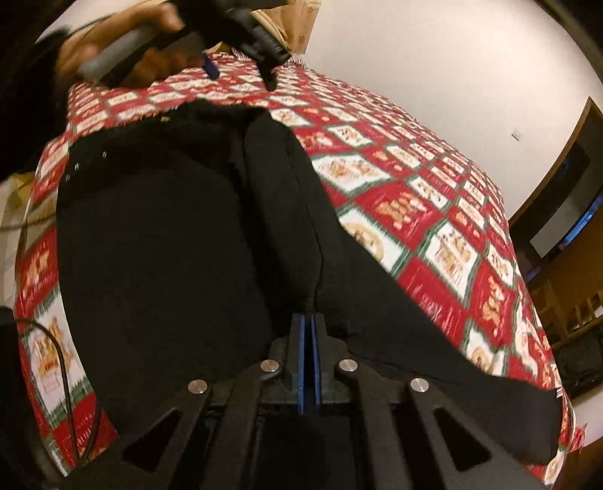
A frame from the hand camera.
the spot at column 458, row 279 distance from lens ... 0.25 metres
the spot at column 318, row 459 distance from lens ... 0.09 metres
the spot at column 264, row 375 distance from lens ... 0.07 metres
the spot at column 152, row 359 distance from lens ... 0.10 metres
the spot at column 316, row 244 distance from lens ... 0.15 metres
the spot at column 135, row 112 distance from lens ... 0.29 metres
